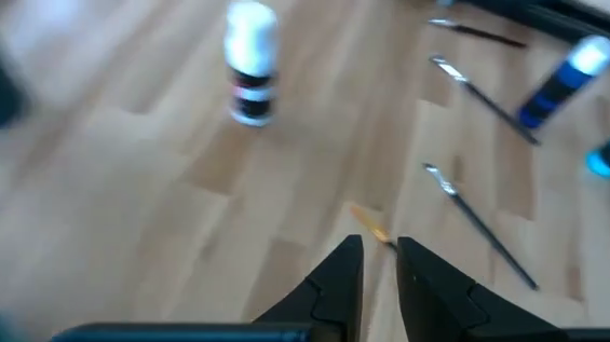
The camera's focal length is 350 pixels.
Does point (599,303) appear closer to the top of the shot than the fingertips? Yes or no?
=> No
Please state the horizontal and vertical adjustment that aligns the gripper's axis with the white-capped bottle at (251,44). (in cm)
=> Left by 7.5 cm, up by 7.2 cm
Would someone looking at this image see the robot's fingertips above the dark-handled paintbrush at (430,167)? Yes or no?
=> No
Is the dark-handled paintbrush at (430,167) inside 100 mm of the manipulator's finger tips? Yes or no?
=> No
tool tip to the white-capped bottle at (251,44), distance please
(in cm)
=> 18.8 cm
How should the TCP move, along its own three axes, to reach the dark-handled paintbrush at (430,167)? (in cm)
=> Right by 6.6 cm, down by 3.1 cm, forward by 22.1 cm
